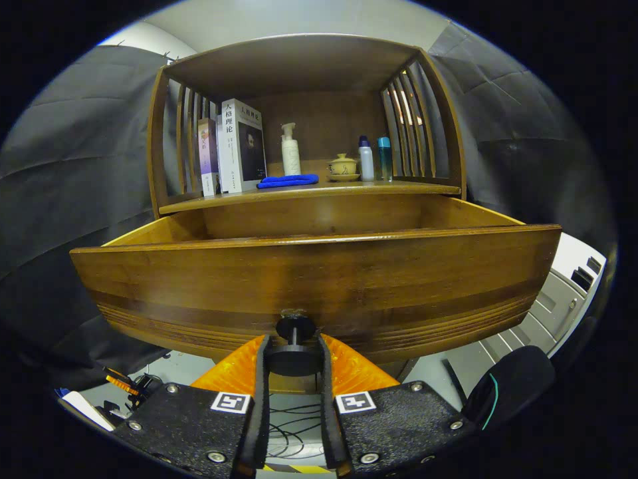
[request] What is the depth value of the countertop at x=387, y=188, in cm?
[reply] Approximately 30.7 cm
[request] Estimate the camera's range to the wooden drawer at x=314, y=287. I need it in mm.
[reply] Approximately 141 mm
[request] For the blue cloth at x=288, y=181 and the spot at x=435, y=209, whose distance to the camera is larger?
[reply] The blue cloth at x=288, y=181
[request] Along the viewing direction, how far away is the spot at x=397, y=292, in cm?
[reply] Approximately 14.5 cm
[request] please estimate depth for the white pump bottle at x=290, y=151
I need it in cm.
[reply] Approximately 51.3 cm
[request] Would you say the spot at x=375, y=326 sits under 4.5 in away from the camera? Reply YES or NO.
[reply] NO
